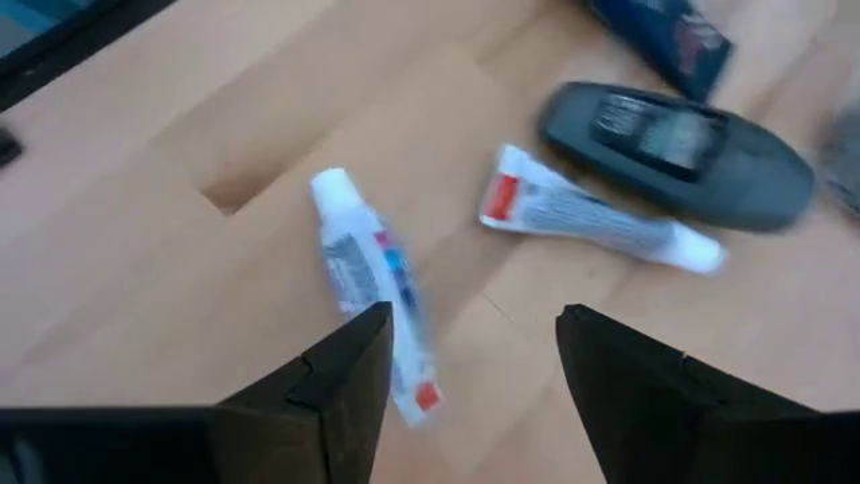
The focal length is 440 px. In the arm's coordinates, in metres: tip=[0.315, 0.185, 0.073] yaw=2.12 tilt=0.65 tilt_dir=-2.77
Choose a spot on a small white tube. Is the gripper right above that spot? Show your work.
Small white tube: at (535, 203)
Going straight down, the gripper lands at: (434, 338)
Error right in the picture ≈ 0.038 m
Error up in the picture ≈ 0.053 m
Picture right, in the arm's axes = (cos(yaw), sin(yaw)) = (cos(2.12), sin(2.12)) = (-0.522, 0.853)
Picture up, in the arm's axes = (-sin(yaw), cos(yaw)) = (-0.853, -0.522)
Move = error right × picture right + error up × picture up = 0.038 × (-0.522, 0.853) + 0.053 × (-0.853, -0.522) = (-0.065, 0.005) m
Goal = tip + move = (0.315, 0.185) + (-0.065, 0.005) = (0.250, 0.190) m
Distance to move = √((-0.065)² + 0.005²) = 0.065 m
Lined up (within 0.02 m)? 0.065 ≥ 0.02, so no
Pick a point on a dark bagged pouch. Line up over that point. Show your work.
Dark bagged pouch: at (661, 26)
Going straight down, the gripper lands at: (434, 338)
Error right in the picture ≈ 0.106 m
Error up in the picture ≈ 0.147 m
Picture right, in the arm's axes = (cos(yaw), sin(yaw)) = (cos(2.12), sin(2.12)) = (-0.522, 0.853)
Picture up, in the arm's axes = (-sin(yaw), cos(yaw)) = (-0.853, -0.522)
Move = error right × picture right + error up × picture up = 0.106 × (-0.522, 0.853) + 0.147 × (-0.853, -0.522) = (-0.181, 0.014) m
Goal = tip + move = (0.315, 0.185) + (-0.181, 0.014) = (0.134, 0.199) m
Distance to move = √((-0.181)² + 0.014²) = 0.182 m
Lined up to begin with (within 0.02 m)? 0.182 ≥ 0.02, so no
